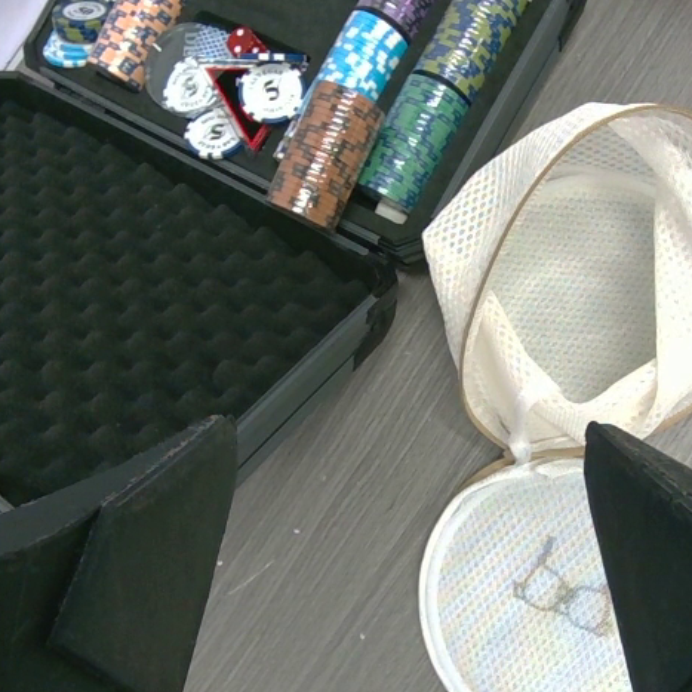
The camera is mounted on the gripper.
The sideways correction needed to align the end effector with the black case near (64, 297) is eighteen centimetres left.
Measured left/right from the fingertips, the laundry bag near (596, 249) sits eleven centimetres right.
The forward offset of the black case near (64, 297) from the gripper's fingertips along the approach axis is sixteen centimetres.
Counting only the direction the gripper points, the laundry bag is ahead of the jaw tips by twenty-one centimetres.
